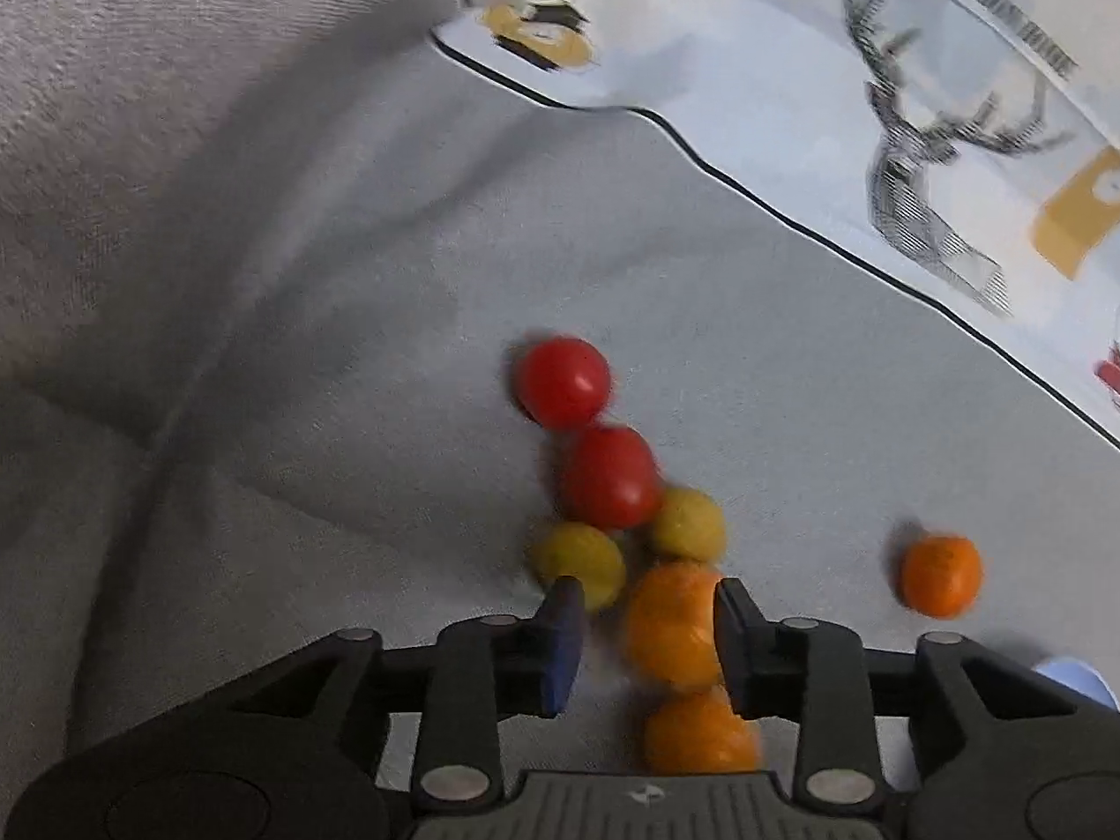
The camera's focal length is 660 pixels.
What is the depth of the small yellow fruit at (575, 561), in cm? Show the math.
Physical size ≈ 3.0 cm
Edge pixels: (537, 541), (623, 586)
Apparent size = √((623 - 537)² + (586 - 541)²) = 97 px
Distance = focal length × physical size / apparent size = 660 × 3.0 / 97 = 20.4 cm
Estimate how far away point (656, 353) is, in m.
0.252
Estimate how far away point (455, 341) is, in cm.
21.4
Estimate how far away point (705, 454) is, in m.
0.250
